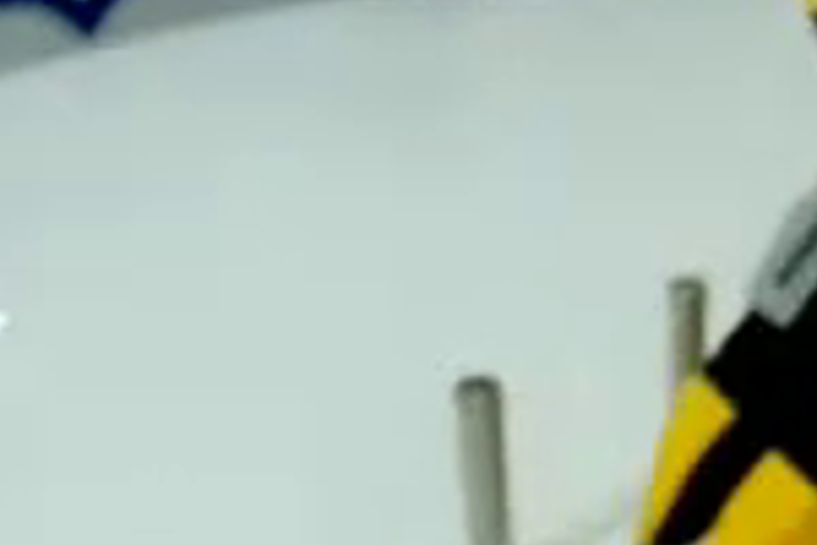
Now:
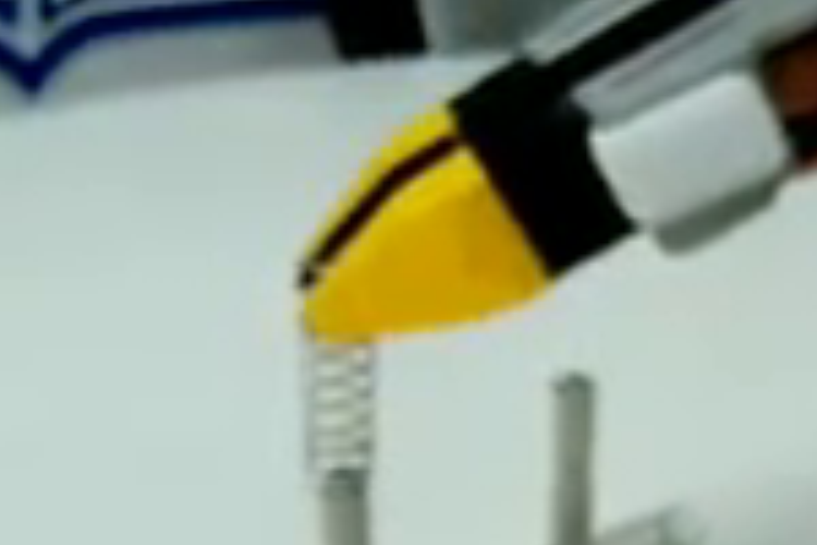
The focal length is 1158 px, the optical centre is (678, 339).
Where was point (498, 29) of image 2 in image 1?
out of view
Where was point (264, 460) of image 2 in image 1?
[383, 375]
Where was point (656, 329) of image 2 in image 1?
[749, 230]
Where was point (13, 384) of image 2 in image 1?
[123, 317]
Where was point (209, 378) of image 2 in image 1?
[318, 299]
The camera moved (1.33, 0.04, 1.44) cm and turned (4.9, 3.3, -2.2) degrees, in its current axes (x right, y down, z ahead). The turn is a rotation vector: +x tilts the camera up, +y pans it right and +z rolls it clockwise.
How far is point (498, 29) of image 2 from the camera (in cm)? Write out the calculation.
Match in image 1: out of view, so can't triangulate
Estimated depth ~ 151.1 cm
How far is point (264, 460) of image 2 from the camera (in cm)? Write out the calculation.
Match in image 1: (383, 375)
Lens distortion: too large to triangulate
Estimated depth ~ 37.1 cm
